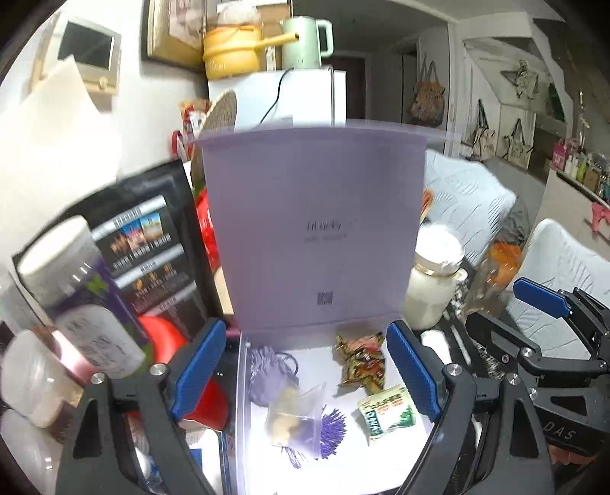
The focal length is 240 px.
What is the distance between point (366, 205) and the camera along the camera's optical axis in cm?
22.0

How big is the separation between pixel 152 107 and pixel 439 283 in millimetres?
731

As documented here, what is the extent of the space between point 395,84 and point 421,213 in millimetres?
3143

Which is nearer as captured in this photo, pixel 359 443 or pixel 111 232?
pixel 111 232

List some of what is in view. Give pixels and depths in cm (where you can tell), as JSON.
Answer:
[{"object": "lidded box", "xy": [382, 469]}, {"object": "upright lid", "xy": [312, 227], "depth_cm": 22.6}]

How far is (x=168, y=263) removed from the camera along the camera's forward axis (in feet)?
0.692

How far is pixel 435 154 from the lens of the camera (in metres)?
0.649

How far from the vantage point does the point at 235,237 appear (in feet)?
0.732

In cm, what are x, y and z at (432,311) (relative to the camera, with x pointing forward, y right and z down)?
(29.5, 18.6, 7.7)

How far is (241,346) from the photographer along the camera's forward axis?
0.875ft

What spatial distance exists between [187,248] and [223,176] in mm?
88

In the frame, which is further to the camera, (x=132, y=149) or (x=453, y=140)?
(x=453, y=140)

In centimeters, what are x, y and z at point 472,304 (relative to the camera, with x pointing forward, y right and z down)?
(30.8, 27.8, 7.7)

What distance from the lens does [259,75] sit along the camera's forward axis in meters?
0.625

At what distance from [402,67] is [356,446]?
333.0cm

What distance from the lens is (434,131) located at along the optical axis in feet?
5.354

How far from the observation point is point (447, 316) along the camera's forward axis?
349 millimetres

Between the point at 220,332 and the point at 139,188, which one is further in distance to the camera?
the point at 139,188
